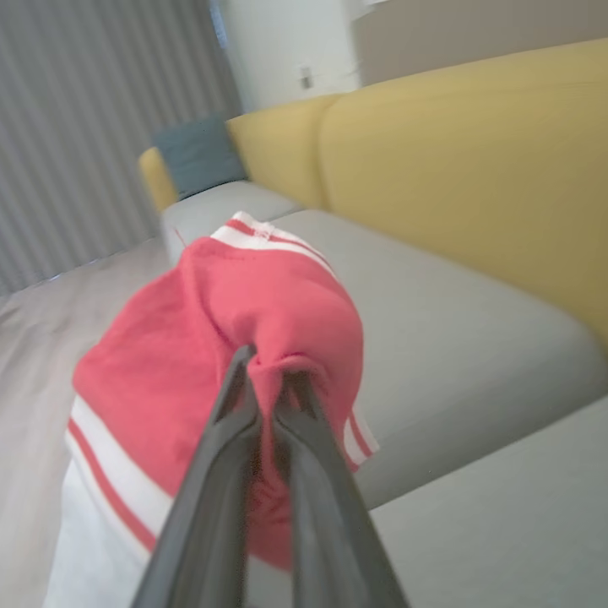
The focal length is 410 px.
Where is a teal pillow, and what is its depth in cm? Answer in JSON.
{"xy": [193, 144], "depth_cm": 244.3}
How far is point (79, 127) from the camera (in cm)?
305.2
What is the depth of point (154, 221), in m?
3.437
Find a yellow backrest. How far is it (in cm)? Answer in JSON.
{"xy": [584, 165], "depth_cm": 55.7}
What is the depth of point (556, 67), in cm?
60.1
